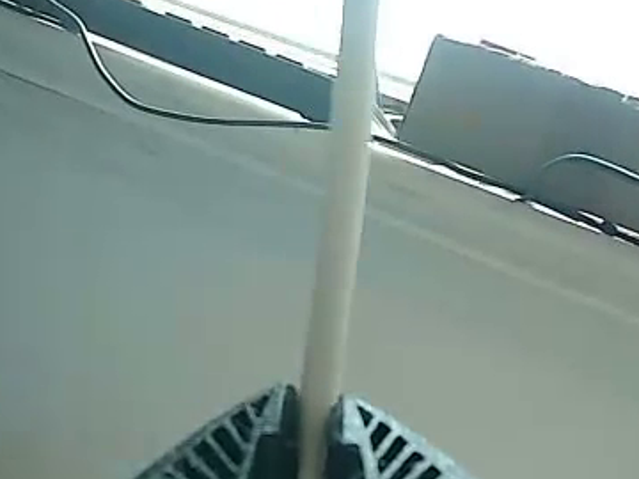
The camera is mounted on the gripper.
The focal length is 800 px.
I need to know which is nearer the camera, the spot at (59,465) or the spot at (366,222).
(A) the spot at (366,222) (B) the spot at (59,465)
(A) the spot at (366,222)
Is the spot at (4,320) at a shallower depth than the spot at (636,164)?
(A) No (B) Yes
(A) No
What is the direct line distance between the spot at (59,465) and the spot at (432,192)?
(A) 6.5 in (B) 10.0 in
(B) 10.0 in
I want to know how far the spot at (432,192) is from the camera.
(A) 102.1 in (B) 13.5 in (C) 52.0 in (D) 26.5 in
(B) 13.5 in
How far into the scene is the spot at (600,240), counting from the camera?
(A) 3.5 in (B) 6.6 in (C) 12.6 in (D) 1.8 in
(C) 12.6 in
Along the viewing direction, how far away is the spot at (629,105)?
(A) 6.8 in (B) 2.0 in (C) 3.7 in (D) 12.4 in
(D) 12.4 in
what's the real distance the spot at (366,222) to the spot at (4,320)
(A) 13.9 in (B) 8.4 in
(B) 8.4 in
